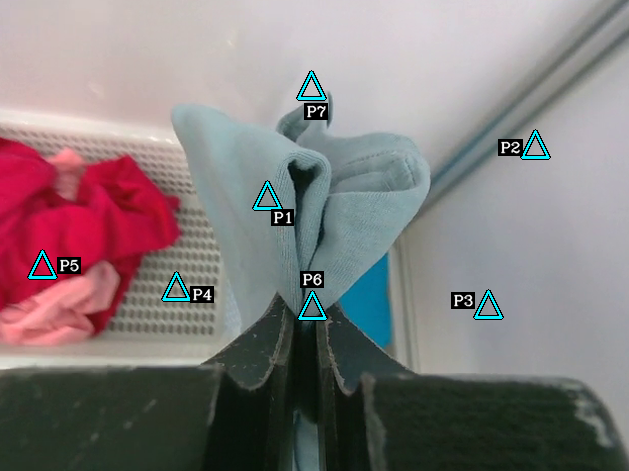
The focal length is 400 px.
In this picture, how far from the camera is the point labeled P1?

The point labeled P1 sits about 4.8 inches away.

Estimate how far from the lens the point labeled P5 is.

The point labeled P5 sits about 15.3 inches away.

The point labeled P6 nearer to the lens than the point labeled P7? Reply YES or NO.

YES

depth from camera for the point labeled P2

It's about 15.7 inches away.

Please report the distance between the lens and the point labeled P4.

Looks like 19.9 inches.

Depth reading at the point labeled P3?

I'd estimate 17.3 inches.

